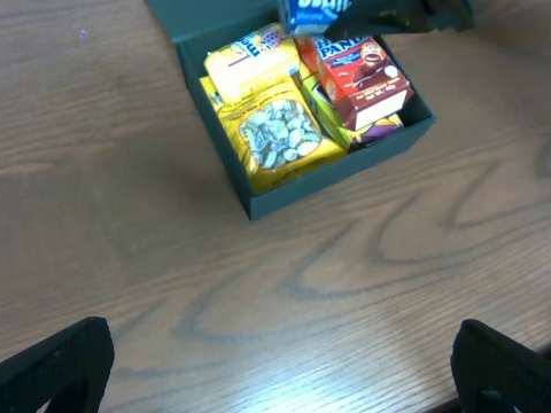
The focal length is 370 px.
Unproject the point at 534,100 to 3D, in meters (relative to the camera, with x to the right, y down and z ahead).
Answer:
(0.329, -0.135, 0.466)

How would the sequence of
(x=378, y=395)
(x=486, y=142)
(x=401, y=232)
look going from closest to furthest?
(x=378, y=395) < (x=401, y=232) < (x=486, y=142)

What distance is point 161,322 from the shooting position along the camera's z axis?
1.210 ft

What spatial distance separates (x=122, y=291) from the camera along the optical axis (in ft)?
1.23

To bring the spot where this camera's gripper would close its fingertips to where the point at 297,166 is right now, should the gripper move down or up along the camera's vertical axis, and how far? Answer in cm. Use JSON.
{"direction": "up", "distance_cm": 7.5}

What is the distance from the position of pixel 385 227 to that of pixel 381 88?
0.489ft

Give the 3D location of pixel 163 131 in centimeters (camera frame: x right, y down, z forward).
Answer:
(-12.7, -8.5, 42.5)

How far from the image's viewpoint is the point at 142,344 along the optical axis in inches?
14.28

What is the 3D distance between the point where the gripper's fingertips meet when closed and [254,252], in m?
0.30

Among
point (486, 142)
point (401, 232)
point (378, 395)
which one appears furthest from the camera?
point (486, 142)

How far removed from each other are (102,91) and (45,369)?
0.43 meters

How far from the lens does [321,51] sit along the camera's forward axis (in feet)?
1.20

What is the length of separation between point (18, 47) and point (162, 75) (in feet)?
0.57

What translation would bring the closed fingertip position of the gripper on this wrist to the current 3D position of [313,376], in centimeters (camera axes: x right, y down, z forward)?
(3.7, 13.3, 26.7)

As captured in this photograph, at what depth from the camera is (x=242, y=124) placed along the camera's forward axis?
0.40m

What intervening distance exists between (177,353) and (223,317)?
0.06m

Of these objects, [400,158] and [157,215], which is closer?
[157,215]

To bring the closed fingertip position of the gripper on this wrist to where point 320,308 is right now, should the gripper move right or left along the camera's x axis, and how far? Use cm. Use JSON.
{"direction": "right", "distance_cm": 4.6}

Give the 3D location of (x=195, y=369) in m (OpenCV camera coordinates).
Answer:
(-0.077, 0.158, 0.359)

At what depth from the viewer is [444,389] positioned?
366mm

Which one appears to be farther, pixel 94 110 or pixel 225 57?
pixel 94 110

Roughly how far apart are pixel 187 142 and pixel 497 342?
38.8cm

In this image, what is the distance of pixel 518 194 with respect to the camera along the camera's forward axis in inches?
16.87

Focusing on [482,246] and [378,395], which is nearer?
[378,395]

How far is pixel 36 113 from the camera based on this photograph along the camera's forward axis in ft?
1.39

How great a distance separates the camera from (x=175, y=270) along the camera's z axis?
1.258 ft

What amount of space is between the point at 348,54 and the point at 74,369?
1.157 feet
